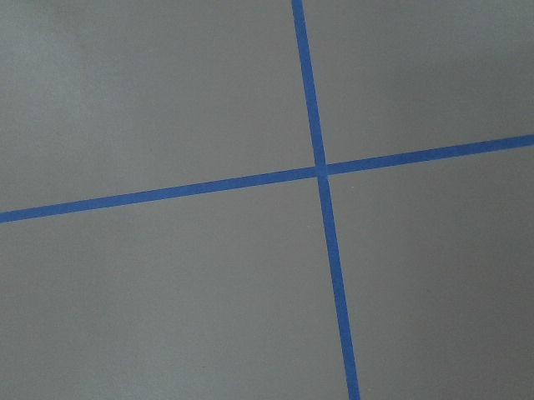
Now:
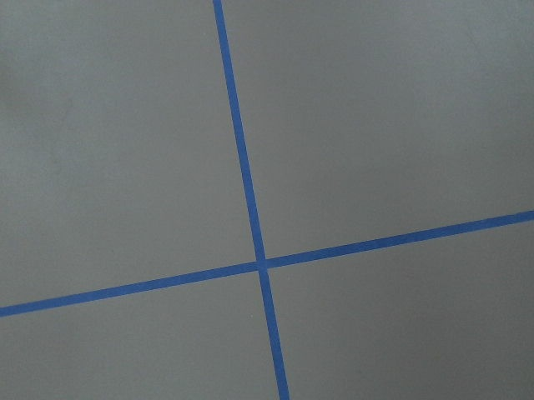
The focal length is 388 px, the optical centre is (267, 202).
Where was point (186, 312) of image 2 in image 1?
[235, 219]
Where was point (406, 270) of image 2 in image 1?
[489, 181]
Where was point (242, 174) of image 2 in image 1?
[302, 65]
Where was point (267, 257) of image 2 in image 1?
[327, 162]
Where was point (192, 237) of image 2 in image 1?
[242, 137]
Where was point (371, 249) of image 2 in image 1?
[450, 156]
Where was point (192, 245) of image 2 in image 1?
[242, 146]
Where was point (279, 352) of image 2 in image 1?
[338, 265]
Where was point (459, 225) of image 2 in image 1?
out of view
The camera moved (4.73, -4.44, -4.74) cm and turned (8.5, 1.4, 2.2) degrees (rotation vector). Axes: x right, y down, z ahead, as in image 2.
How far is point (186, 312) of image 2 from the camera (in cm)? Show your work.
In image 1: (235, 219)
Lens distortion: small
Without the rotation = (235, 219) rotated by (-8.5, -1.4, -2.2) degrees = (227, 279)
Shift in x = 227 - 186 = 41 px
Pixels from centre = 227 - 267 = -40 px
Depth = (focal length * move right - pixels from centre * move ahead) / shift = (388 * 4.73 - (-40) * (-4.74)) / 41 = (1835.24 - 189.6) / 41 = 1645.64 / 41 = 40.1 cm
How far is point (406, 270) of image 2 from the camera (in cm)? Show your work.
In image 1: (489, 181)
Lens distortion: small
Without the rotation = (489, 181) rotated by (-8.5, -1.4, -2.2) degrees = (477, 230)
Shift in x = 477 - 406 = 71 px
Pixels from centre = 477 - 267 = 210 px
Depth = (focal length * move right - pixels from centre * move ahead) / shift = (388 * 4.73 - 210 * (-4.74)) / 71 = (1835.24 - (-995.4)) / 71 = 2830.64 / 71 = 39.9 cm
